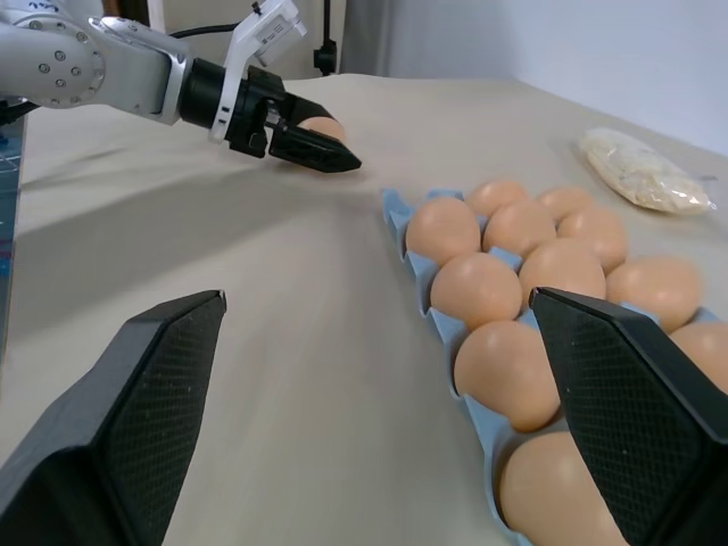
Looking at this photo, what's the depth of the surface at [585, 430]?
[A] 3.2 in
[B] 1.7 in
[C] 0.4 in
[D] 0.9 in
[A] 3.2 in

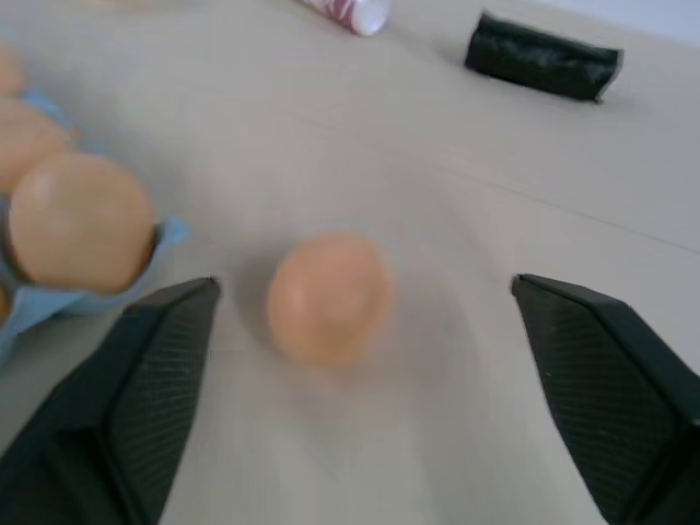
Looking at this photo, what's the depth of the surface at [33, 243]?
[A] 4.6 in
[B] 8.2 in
[A] 4.6 in

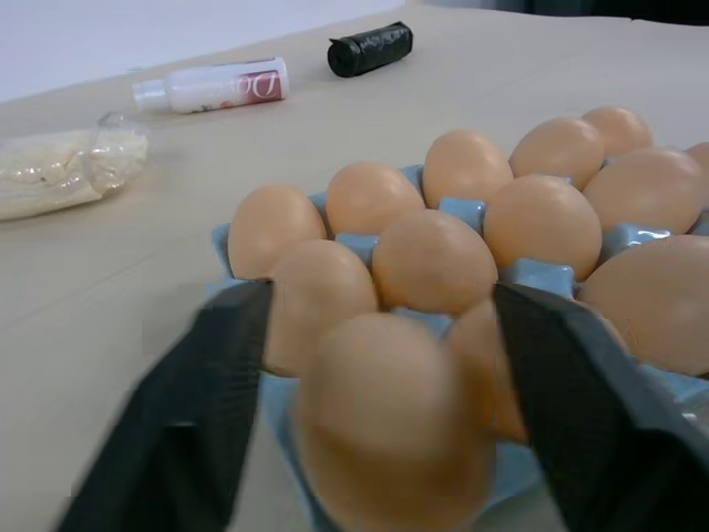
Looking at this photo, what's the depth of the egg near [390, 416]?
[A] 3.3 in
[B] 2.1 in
[A] 3.3 in

